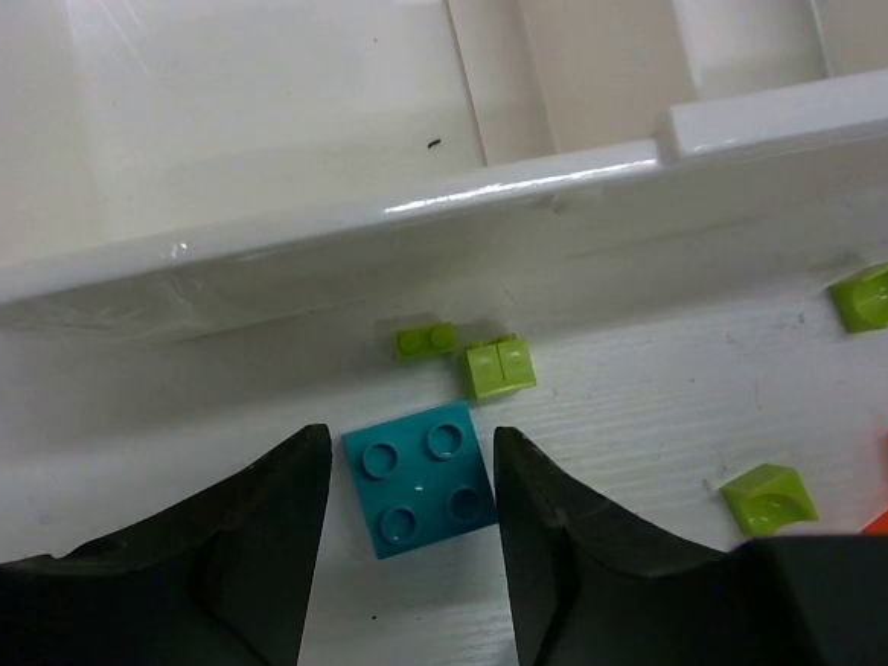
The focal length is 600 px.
gripper too close to the lime green lego at (884,296). which way should it move sideways, left or right? Left.
Does the square teal lego at (416,465) need to move down or up in the image so that it reaches the lime green brick at (427,342)? Up.
The lime green lego at (884,296) is fixed in place; which horizontal direction should the lime green brick at (427,342) be shifted to reach it? Right.
The lime green lego at (884,296) stays where it is. Does the square teal lego at (416,465) need to be moved left or right to reach it? Right.
